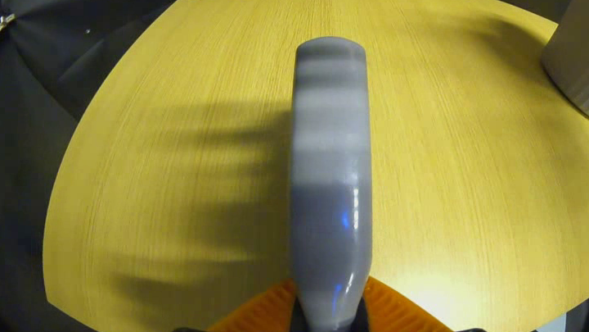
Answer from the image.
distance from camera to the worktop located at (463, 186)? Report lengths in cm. 17.9 cm
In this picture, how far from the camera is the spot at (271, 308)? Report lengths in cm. 10.1 cm
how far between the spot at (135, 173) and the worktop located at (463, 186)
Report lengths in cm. 28.8 cm
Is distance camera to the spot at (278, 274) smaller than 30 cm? yes
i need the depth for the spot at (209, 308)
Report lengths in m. 0.156 m
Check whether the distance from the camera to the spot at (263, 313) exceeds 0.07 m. yes
